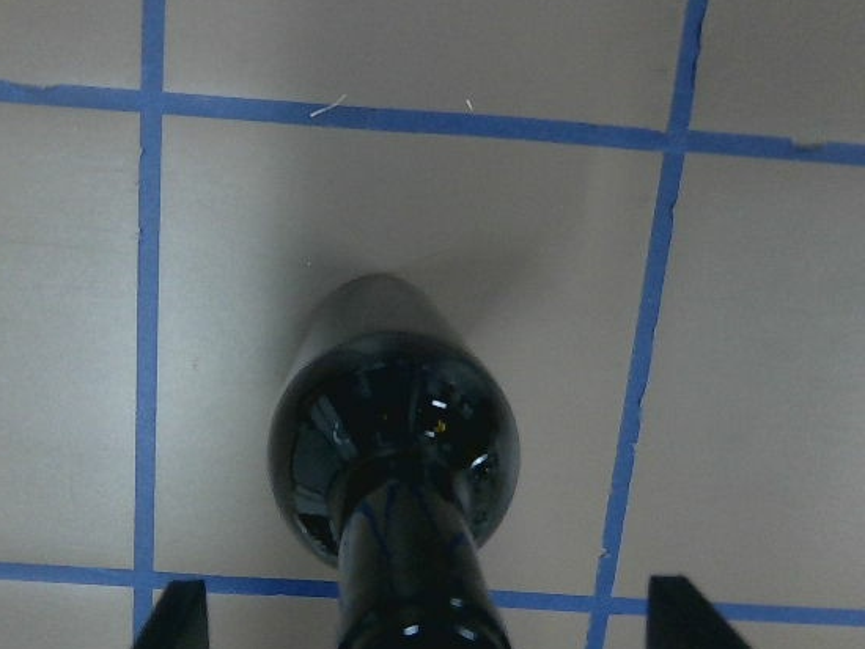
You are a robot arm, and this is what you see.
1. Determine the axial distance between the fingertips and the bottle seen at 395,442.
Approx. 2.4 centimeters.
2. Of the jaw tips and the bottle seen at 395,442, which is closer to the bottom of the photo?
The jaw tips.
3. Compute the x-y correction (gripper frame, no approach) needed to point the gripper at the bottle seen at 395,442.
Left by 0.5 centimeters, up by 2.8 centimeters.
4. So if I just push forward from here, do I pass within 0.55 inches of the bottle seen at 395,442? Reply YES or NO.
NO
